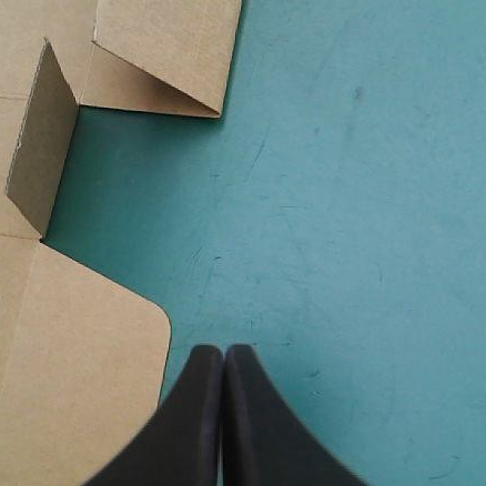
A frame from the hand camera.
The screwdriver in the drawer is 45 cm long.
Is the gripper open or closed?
The gripper is closed.
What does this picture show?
An unfolded piece of brown cardboard lies on a scuffed teal surface, with dark gripper fingers at the bottom edge.
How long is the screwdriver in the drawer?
45 cm
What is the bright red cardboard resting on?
The cardboard is brown, and it's on a teal surface.
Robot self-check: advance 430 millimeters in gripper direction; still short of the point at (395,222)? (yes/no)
no
